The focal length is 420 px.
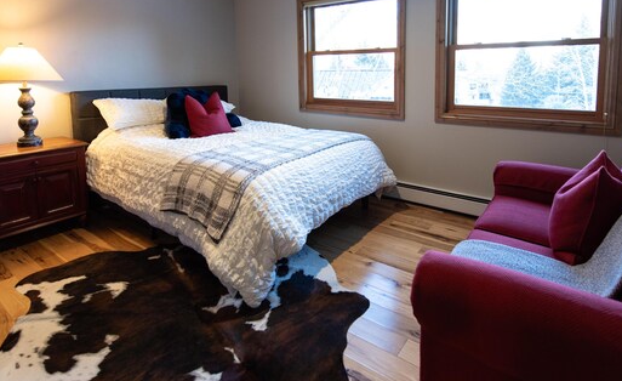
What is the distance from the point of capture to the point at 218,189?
2.48 meters

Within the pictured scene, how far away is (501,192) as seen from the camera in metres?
2.59

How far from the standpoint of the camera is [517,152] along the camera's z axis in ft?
10.8

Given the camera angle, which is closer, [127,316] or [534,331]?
[534,331]

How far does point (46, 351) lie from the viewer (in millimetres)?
2013

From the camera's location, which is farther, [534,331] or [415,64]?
[415,64]

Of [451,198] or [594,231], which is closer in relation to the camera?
[594,231]

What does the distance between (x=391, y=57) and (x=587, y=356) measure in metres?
3.36

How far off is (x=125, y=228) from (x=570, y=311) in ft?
10.8

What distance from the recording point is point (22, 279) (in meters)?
2.71

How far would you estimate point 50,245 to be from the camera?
3.23 meters

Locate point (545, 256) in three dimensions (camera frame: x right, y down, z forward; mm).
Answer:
(998, 281, 1754)

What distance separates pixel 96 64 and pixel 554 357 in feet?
13.5

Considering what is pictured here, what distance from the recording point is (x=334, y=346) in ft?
6.56

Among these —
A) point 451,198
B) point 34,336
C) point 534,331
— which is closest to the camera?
point 534,331

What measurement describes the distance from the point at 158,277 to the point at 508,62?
3033 millimetres

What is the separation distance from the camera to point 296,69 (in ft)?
15.1

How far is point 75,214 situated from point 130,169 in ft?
2.38

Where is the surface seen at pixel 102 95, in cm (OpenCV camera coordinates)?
(-186, -85, 383)

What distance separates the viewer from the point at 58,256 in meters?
3.04

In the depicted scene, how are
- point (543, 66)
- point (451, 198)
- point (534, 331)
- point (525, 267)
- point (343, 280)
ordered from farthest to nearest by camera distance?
point (451, 198)
point (543, 66)
point (343, 280)
point (525, 267)
point (534, 331)

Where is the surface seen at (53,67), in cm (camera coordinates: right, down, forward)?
(-215, -104, 360)

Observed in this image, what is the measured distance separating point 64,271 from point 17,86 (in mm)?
1670
